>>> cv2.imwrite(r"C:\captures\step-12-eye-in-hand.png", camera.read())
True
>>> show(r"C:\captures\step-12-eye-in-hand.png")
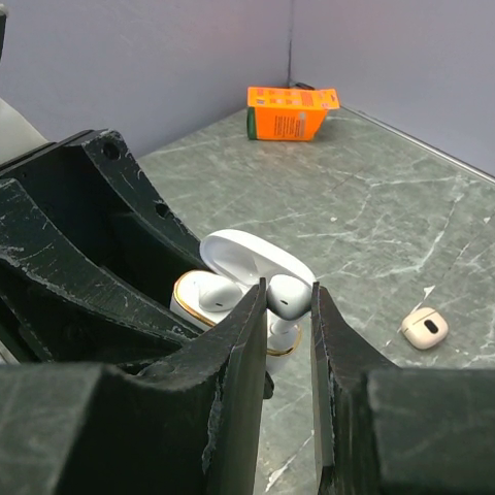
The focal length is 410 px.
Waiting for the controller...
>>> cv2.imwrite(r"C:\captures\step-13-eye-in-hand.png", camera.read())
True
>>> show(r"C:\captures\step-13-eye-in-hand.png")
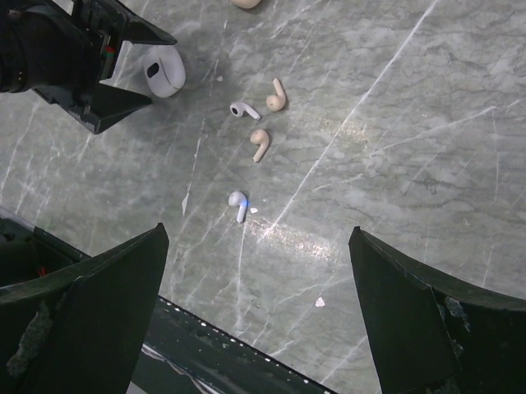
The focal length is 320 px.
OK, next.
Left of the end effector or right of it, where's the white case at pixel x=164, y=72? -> For the white case at pixel x=164, y=72, it's left.
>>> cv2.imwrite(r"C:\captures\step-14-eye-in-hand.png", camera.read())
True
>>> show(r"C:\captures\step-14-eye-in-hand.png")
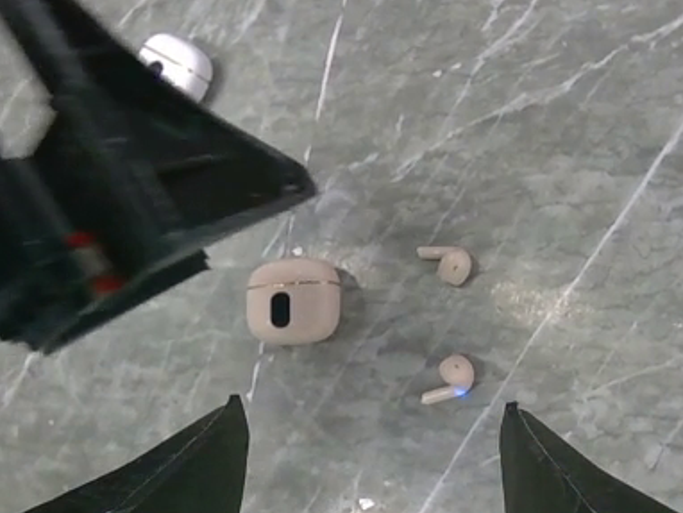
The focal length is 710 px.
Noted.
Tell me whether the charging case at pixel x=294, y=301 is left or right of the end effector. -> left
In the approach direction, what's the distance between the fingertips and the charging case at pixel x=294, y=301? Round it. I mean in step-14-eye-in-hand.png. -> Approximately 0.16 m.
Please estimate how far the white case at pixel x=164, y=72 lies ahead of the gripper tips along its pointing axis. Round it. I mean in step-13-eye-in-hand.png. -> About 0.25 m.
